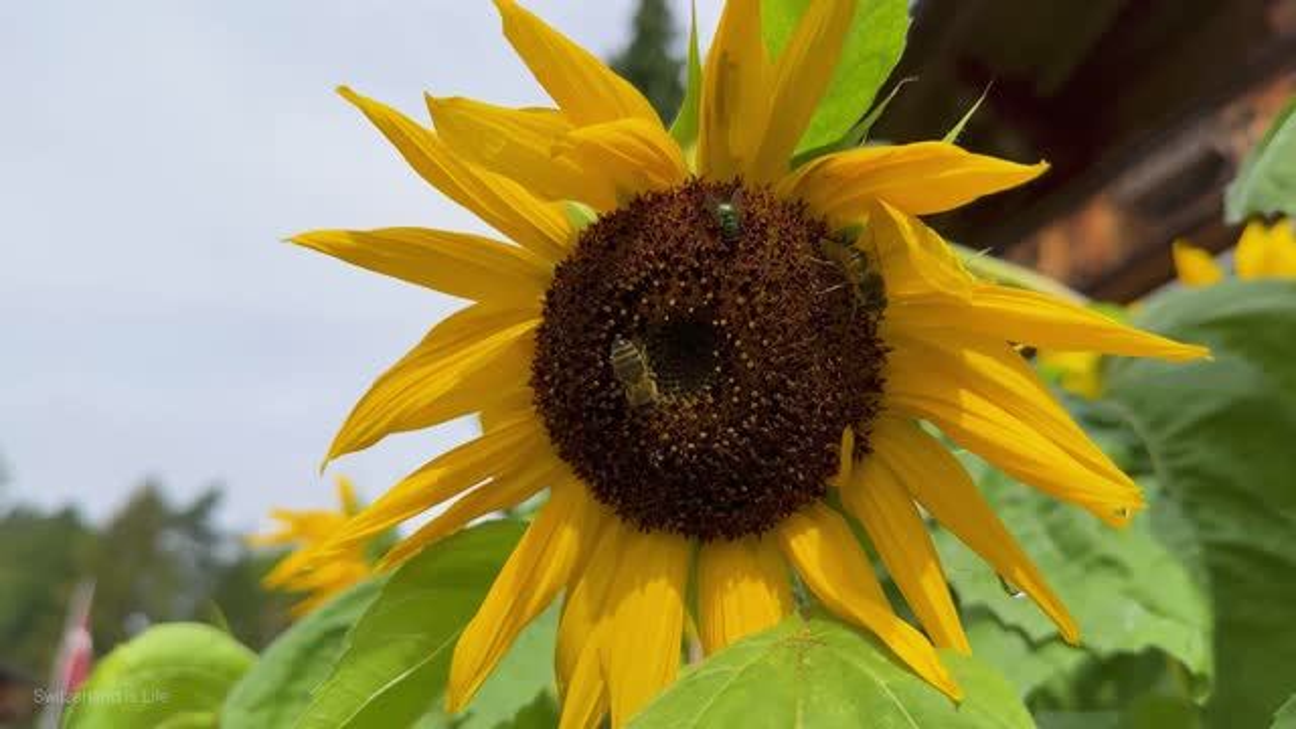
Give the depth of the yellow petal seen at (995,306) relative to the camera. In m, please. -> 0.511
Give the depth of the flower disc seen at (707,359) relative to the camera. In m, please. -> 0.565
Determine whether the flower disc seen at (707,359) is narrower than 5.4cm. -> No
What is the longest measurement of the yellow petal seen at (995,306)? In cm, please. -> 7.8
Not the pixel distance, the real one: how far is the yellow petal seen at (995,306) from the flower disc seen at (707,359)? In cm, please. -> 8.7
